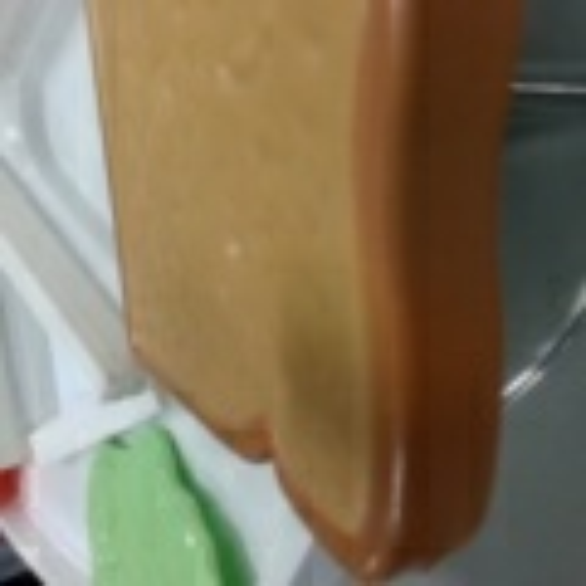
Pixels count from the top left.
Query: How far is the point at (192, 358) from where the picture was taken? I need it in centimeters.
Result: About 10.7 cm.
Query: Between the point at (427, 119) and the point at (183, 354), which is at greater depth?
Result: The point at (183, 354).
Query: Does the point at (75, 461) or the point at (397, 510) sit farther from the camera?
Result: The point at (75, 461).
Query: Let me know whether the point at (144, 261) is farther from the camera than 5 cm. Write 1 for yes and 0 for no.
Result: 1
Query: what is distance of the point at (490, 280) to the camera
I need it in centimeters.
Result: About 6.6 cm.
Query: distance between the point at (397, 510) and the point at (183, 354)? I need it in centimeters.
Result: About 5.2 cm.
